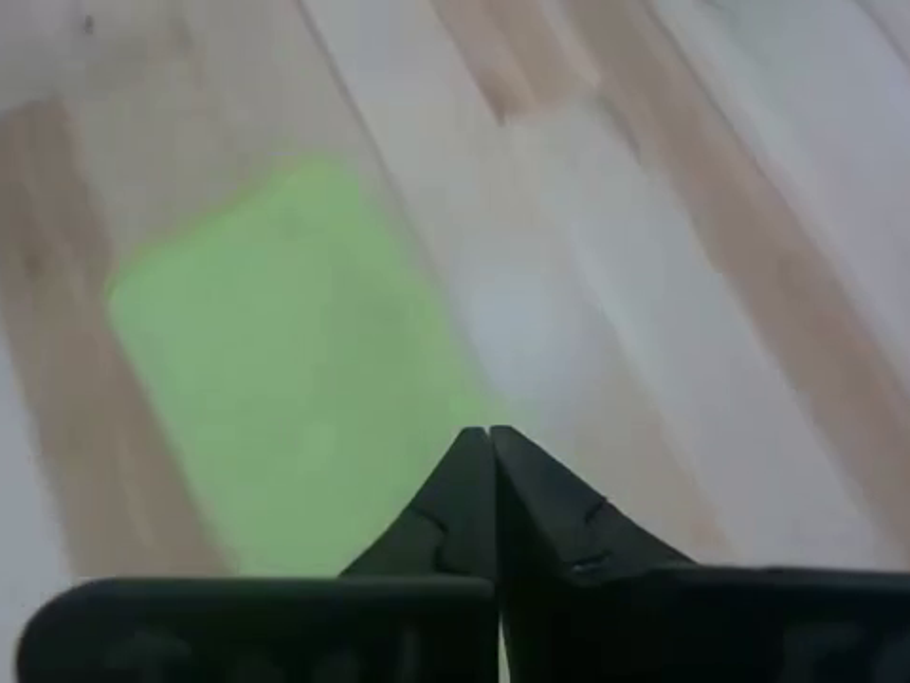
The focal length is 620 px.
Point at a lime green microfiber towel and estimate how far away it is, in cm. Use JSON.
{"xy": [315, 391], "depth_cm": 19.1}
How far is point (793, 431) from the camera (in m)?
0.193
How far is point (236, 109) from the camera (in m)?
0.216
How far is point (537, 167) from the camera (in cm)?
21.5
